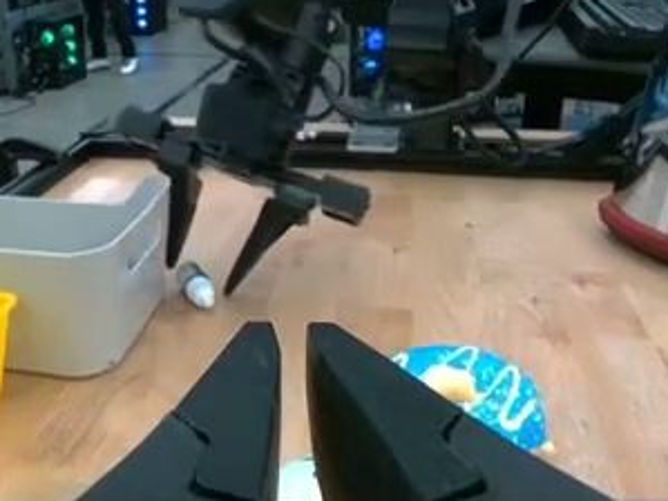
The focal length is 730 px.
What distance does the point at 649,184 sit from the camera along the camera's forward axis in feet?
1.886

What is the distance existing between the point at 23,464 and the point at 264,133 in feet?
0.749

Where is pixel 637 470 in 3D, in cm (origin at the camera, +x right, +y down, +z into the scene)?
(13.7, 10.1, 36.1)

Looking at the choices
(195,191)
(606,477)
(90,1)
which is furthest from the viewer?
(90,1)

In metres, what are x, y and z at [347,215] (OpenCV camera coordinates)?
(0.007, -0.022, 0.467)

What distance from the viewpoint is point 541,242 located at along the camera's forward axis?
1.950ft

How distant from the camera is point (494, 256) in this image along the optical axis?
1.868 ft

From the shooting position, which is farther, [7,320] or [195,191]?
[195,191]

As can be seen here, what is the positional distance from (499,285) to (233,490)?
0.481 meters

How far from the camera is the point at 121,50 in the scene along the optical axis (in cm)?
441.2

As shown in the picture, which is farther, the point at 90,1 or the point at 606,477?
the point at 90,1

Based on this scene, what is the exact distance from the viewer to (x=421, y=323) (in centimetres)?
47.3

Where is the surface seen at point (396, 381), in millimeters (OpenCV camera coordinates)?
(7, 15, 87)

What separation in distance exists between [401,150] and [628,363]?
1.212 feet

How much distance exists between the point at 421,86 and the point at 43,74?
389.7cm

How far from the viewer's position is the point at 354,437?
0.082 metres

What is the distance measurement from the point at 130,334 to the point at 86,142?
40.0cm

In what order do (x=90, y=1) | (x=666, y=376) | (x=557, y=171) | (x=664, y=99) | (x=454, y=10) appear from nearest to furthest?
(x=666, y=376), (x=664, y=99), (x=454, y=10), (x=557, y=171), (x=90, y=1)

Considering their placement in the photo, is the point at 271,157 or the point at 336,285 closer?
the point at 271,157

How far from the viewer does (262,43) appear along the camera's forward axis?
445 mm

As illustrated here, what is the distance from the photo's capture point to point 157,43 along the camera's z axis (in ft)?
16.175

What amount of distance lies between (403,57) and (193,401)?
0.657 metres

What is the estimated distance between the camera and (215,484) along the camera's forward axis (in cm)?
6.1
